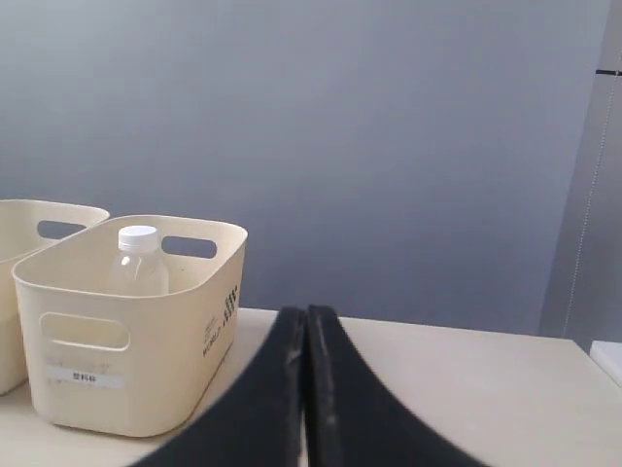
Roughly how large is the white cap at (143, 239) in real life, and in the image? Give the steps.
True span: about 4.1 cm
Endpoints: (119, 239), (159, 239)
Apparent span = 159 - 119 = 40 px
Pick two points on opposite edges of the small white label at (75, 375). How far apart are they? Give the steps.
True span: about 7.1 cm
Endpoints: (47, 371), (124, 384)
Apparent span = sqrt((124 - 47)^2 + (384 - 371)^2) = 78 px
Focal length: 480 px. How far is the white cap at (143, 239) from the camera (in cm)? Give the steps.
Distance = focal length * true span / apparent span = 480 * 4.1 / 40 = 49.2 cm
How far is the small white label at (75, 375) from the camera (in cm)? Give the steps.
Distance = focal length * true span / apparent span = 480 * 7.1 / 78 = 43.7 cm
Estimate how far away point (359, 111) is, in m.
0.90
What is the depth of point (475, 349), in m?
0.65
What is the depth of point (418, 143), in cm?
90.8
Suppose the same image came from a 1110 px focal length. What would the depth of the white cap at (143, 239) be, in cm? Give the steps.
Distance = focal length * true span / apparent span = 1110 * 4.1 / 40 = 113.8 cm
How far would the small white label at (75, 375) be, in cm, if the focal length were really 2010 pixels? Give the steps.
Distance = focal length * true span / apparent span = 2010 * 7.1 / 78 = 183.0 cm
